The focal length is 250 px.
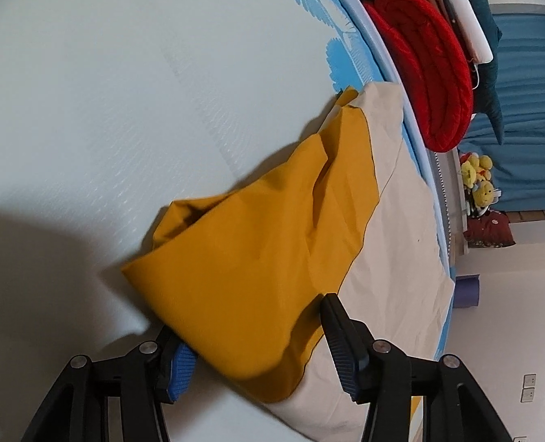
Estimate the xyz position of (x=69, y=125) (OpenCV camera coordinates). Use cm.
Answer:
(-8.9, -4.4, 7.7)

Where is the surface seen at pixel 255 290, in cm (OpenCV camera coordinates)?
(-0.7, 2.8, 9.7)

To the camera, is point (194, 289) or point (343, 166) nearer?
point (194, 289)

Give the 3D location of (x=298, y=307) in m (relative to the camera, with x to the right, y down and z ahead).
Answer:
(0.012, 0.040, 0.110)

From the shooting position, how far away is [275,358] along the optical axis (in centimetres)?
9.6

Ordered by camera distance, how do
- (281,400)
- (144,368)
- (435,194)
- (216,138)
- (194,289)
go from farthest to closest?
(435,194), (216,138), (281,400), (194,289), (144,368)

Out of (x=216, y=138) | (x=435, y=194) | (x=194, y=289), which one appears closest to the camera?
(x=194, y=289)

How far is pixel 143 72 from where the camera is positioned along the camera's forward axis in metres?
0.104

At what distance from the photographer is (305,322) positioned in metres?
0.112

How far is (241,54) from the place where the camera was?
15.8 centimetres

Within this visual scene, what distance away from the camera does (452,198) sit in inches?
48.00

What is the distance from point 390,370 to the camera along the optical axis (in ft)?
0.197

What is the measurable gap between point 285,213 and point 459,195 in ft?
5.054

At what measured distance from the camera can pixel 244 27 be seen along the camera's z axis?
16.3 centimetres

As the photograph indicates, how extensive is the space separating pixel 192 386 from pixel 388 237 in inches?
7.84

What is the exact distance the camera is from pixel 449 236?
131.9cm

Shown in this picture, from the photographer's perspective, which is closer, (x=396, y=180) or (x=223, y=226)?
(x=223, y=226)

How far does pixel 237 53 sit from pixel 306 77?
9.1 cm

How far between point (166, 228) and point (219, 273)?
32 mm

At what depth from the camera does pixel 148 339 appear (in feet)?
0.316

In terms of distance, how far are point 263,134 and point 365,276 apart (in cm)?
13.1

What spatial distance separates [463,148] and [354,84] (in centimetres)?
182.8

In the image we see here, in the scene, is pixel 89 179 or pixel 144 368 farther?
pixel 89 179
